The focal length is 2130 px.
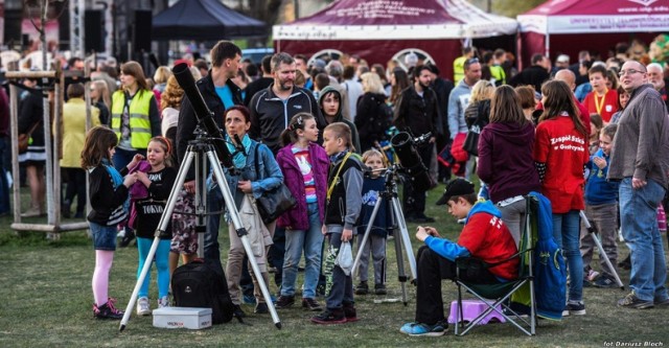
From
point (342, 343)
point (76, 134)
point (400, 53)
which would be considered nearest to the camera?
point (342, 343)

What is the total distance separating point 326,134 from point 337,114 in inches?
94.2

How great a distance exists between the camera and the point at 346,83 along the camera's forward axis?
99.4 ft

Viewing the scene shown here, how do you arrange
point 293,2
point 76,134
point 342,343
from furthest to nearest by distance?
1. point 293,2
2. point 76,134
3. point 342,343

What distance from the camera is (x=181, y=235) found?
53.0 feet

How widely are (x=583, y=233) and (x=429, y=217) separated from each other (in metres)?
7.84

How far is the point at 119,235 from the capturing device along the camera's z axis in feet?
77.7

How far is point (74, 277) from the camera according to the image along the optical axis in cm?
1919

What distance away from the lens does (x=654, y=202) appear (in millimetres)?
15836

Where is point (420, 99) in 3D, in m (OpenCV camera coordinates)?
(1.07, -0.92, 26.37)

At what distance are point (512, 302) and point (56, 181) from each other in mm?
9168

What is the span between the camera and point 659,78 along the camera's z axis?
19.9m

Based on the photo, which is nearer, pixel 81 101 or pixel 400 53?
pixel 81 101

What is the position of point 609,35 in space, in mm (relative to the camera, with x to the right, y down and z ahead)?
(6785, -3425, 52370)

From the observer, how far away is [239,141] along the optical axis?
15.5 meters

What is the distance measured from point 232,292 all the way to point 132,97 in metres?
7.26

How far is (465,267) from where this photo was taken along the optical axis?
13.9 meters

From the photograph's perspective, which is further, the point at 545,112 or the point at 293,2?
the point at 293,2

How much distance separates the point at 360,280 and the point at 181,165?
3.71m

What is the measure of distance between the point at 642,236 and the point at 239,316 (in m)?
3.18

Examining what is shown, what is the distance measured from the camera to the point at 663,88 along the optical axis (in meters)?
21.4

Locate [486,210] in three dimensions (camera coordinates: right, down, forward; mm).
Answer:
(992, 239, 13866)

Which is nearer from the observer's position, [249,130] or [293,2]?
[249,130]
